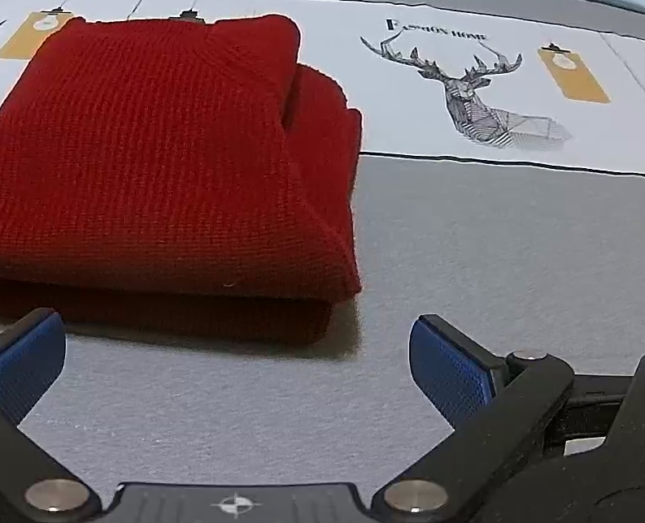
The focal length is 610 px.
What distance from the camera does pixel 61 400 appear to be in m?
0.31

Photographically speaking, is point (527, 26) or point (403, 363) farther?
point (527, 26)

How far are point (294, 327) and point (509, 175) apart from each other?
25.2 centimetres

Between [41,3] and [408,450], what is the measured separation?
0.68 m

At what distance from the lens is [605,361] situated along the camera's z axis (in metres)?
0.37

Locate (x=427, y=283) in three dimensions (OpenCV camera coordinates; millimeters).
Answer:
(70, 16, 403)

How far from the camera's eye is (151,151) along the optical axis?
13.48 inches

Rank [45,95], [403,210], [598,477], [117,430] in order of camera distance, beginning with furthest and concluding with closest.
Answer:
[403,210]
[45,95]
[117,430]
[598,477]

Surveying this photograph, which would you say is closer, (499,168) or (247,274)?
(247,274)

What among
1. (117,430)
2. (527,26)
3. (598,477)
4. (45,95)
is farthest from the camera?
(527,26)

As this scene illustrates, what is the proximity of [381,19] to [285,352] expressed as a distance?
0.49 meters

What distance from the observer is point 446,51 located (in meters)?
0.64

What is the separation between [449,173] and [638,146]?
0.23 metres

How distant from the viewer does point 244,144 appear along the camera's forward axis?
13.71 inches

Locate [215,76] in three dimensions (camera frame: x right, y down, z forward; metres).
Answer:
(-0.070, -0.123, 0.388)

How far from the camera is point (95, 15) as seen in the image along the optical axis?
641 mm

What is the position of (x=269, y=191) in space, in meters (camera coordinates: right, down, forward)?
(-0.029, -0.038, 0.330)

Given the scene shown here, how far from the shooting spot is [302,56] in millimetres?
605

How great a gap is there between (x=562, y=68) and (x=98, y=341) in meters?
0.58

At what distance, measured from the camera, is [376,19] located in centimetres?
68.6

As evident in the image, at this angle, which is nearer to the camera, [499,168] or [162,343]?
[162,343]

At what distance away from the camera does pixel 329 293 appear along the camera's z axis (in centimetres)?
32.5

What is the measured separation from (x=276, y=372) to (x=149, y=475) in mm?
93
